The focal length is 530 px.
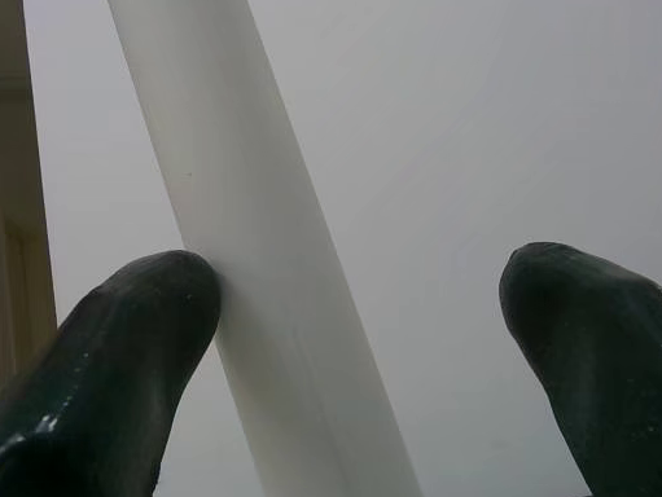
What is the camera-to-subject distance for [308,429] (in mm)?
96

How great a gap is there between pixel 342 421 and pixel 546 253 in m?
0.05

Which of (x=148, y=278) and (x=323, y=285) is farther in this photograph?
(x=323, y=285)

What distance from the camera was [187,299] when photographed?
8.7 centimetres

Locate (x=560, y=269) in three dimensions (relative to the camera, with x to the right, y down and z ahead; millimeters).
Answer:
(37, 3, 85)

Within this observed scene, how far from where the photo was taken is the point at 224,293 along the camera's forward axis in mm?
99

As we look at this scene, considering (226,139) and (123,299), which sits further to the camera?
(226,139)

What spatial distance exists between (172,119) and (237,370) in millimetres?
51

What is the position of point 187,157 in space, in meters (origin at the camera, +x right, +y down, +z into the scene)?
(-0.028, -0.018, 0.100)

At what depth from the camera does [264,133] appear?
10.0 centimetres

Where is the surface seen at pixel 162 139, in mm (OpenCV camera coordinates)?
(-34, -22, 104)

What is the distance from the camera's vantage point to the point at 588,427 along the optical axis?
7.8 cm

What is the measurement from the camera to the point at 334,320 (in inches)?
3.97

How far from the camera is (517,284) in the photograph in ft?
0.32

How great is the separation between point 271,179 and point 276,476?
57mm

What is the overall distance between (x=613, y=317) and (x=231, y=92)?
75 mm

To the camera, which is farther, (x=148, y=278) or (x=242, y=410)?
(x=242, y=410)

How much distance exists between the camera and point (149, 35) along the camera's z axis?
101 millimetres

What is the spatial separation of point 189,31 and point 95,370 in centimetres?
6.7

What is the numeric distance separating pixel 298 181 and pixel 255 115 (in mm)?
15

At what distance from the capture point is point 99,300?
2.77 inches
